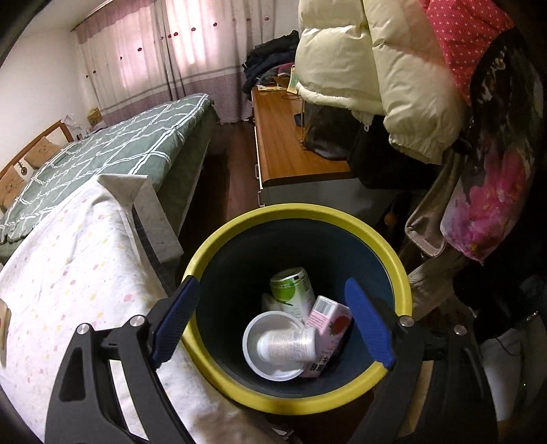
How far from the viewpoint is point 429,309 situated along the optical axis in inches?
12.88

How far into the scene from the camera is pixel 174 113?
126.2 centimetres

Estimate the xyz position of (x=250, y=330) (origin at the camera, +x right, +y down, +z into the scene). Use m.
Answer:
(-0.026, 0.132, 0.234)

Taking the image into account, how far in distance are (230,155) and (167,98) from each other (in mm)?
1425

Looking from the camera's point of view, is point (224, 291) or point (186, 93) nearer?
point (224, 291)

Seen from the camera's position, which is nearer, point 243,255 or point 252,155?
point 243,255

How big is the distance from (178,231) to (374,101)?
92.1 centimetres

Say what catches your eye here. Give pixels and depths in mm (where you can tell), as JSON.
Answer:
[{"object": "wooden cabinet", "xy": [284, 143], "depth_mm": 691}, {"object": "green-labelled can", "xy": [294, 290], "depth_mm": 291}, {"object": "pink strawberry milk carton", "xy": [328, 324], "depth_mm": 253}, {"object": "yellow-rimmed trash bin", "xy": [403, 273], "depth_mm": 184}, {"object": "clear plastic cup", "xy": [287, 345]}, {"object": "white bowl", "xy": [260, 362], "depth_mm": 222}]

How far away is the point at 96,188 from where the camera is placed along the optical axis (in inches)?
9.60

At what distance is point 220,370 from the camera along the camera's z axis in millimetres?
145

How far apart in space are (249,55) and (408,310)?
288.0 cm

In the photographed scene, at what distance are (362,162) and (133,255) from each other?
0.382 metres

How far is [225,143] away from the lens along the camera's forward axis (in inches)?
87.10

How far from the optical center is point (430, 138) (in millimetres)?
170

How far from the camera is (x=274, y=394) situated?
13.2cm

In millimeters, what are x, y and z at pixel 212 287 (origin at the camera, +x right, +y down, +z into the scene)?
(-69, 76, 233)

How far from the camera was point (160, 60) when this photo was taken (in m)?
1.831

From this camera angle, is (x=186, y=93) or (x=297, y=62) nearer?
(x=297, y=62)
